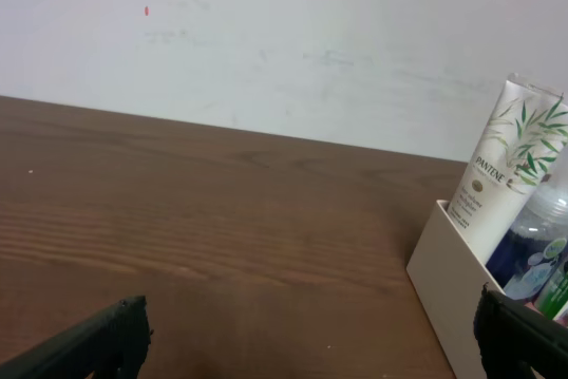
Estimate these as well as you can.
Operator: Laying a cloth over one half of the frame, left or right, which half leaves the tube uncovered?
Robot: left
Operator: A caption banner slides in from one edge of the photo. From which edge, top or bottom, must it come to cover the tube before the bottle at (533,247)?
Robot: top
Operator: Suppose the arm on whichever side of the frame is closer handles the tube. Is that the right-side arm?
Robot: yes
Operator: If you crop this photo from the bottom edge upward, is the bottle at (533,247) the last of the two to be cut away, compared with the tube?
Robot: no
